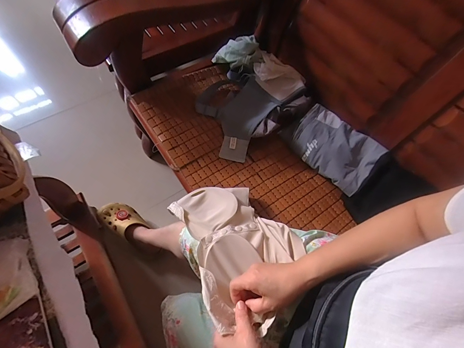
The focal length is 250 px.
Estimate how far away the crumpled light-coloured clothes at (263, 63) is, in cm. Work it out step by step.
Opposite edges: (225, 44), (301, 88)
Physical size: about 26.3 cm
Size in pixels = sqrt((301 - 225)^2 + (88 - 44)^2) = 88 px
Distance = focal length * physical size / size in pixels = 250 * 26.3 / 88 = 74.7 cm
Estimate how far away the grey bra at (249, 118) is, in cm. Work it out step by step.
Opposite edges: (302, 87), (235, 162)
Physical size: about 28.5 cm
Size in pixels = sqrt((302 - 235)^2 + (162 - 87)^2) = 101 px
Distance = focal length * physical size / size in pixels = 250 * 28.5 / 101 = 70.5 cm
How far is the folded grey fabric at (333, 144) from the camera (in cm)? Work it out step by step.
Opposite edges: (300, 120), (369, 174)
Physical size: about 24.2 cm
Size in pixels = sqrt((369 - 300)^2 + (174 - 120)^2) = 88 px
Distance = focal length * physical size / size in pixels = 250 * 24.2 / 88 = 68.8 cm
